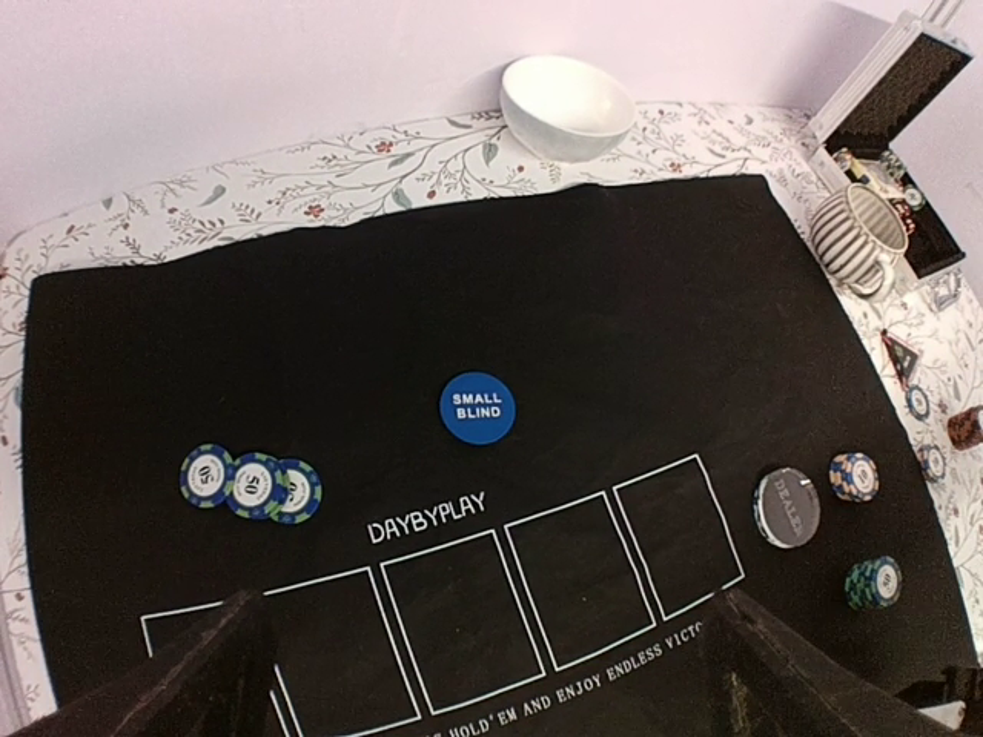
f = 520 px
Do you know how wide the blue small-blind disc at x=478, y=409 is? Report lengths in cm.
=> 4.8 centimeters.
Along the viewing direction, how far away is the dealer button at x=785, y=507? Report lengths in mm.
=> 333 millimeters.
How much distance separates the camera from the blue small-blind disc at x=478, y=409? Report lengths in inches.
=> 13.1 inches.
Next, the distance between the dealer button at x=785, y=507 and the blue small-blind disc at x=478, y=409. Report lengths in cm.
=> 23.8 centimeters.
